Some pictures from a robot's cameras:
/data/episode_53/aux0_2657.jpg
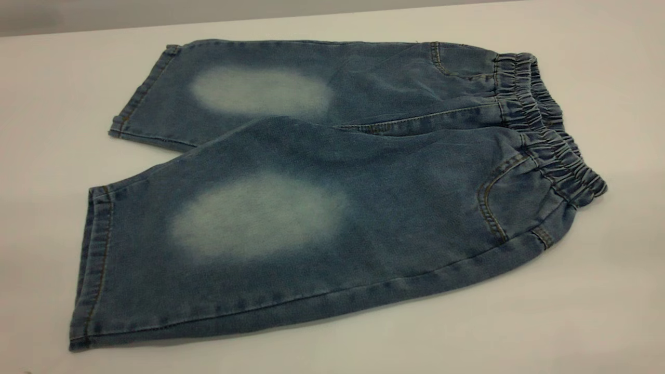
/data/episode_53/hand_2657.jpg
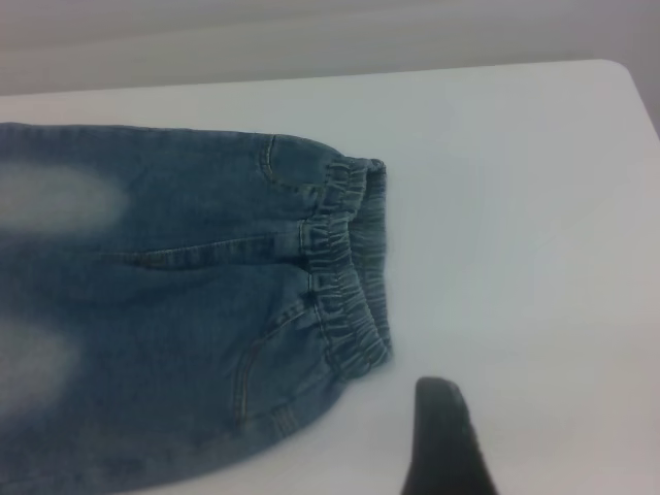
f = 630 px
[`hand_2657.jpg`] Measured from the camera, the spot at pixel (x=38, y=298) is 0.51 meters away.
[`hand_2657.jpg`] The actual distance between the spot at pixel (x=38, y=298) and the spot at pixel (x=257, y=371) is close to 0.20 meters.
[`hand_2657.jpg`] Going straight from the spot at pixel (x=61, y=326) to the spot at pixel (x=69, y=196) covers 0.14 meters.
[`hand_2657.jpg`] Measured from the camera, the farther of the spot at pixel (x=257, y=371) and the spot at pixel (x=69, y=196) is the spot at pixel (x=69, y=196).
